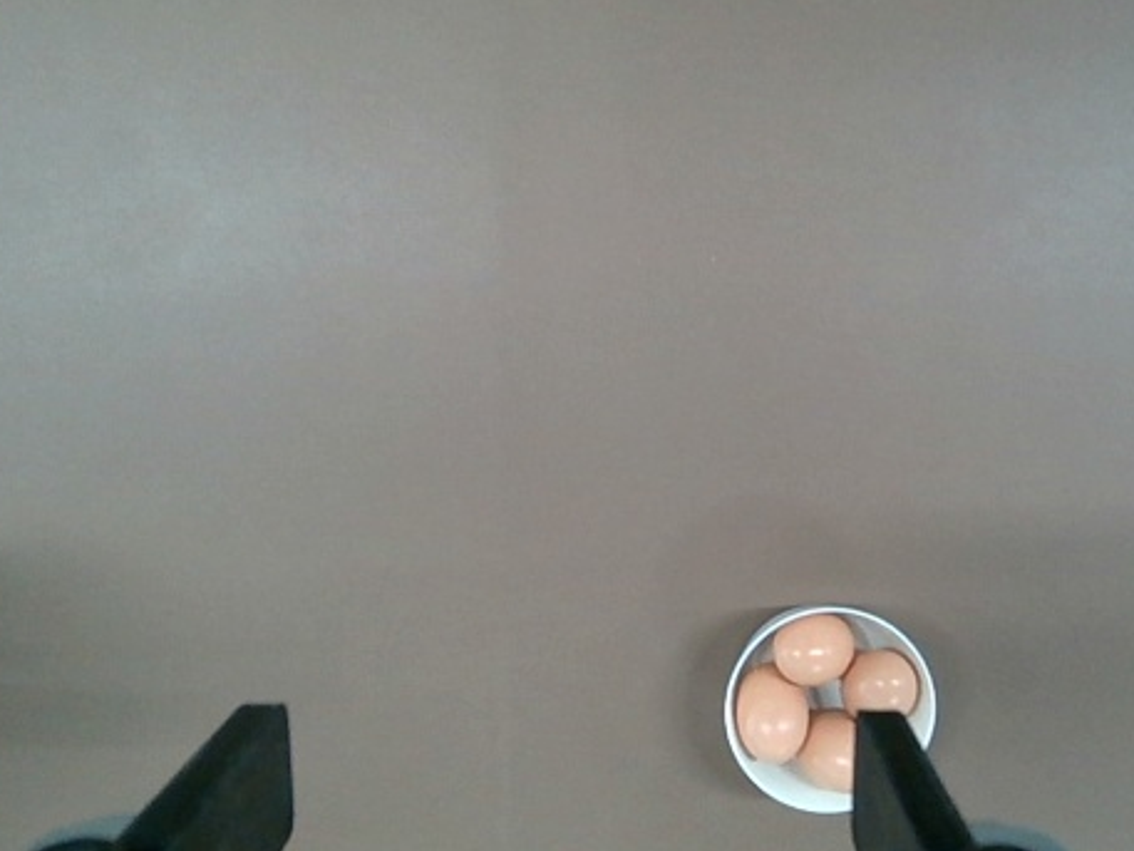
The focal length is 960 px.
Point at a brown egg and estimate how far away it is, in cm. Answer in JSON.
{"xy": [812, 648], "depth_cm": 53.1}
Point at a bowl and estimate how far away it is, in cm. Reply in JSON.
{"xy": [782, 785], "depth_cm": 53.7}
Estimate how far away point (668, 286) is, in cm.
56.5
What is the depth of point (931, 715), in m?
0.552
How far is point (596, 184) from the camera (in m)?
0.561
